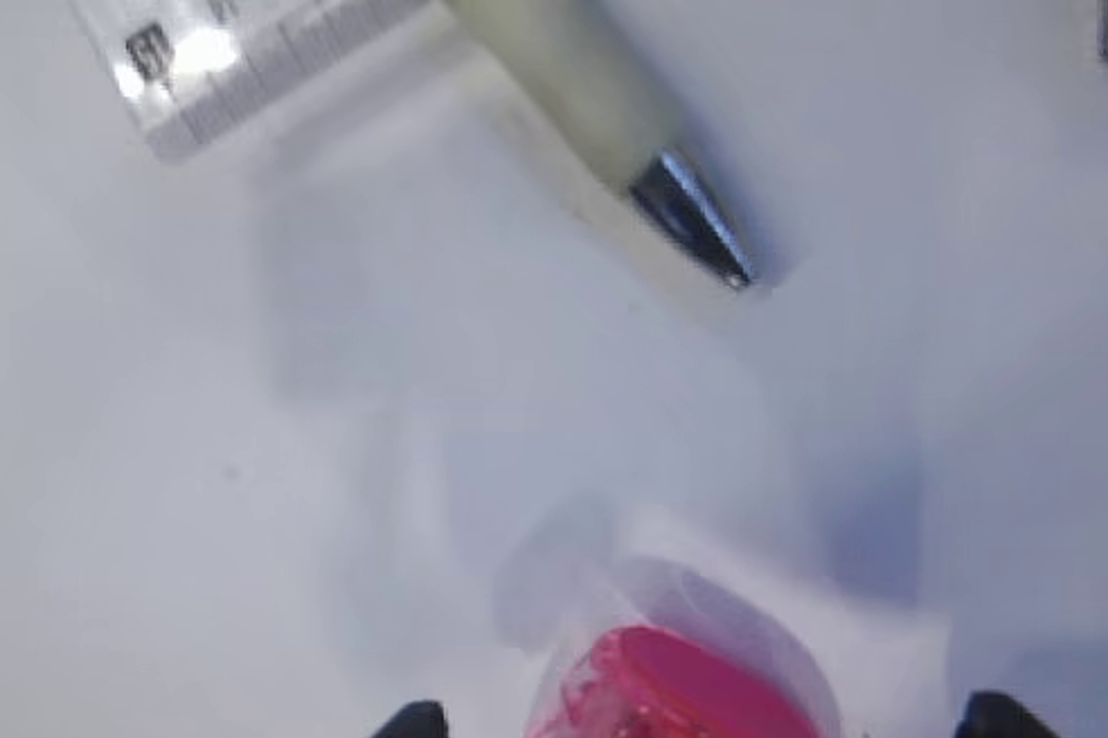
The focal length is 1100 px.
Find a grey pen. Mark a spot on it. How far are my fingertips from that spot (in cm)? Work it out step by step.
Where the fingertips would meet: pixel (694, 729), depth ≈ 12.1 cm
Grey pen: pixel (561, 46), depth ≈ 11.6 cm
Ahead = object depth - fingertip depth = 11.6 - 12.1 = -0.5 cm
Right of the fingertips ≈ -1.4 cm
Down from the fingertips ≈ -7.2 cm
Total distance = √(ahead² + right² + down²) = √((-0.5)² + (-1.4)² + (-7.2)²) = 7.4 cm
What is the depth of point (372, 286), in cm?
13.7
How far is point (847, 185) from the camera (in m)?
0.123
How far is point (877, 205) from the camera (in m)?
0.123
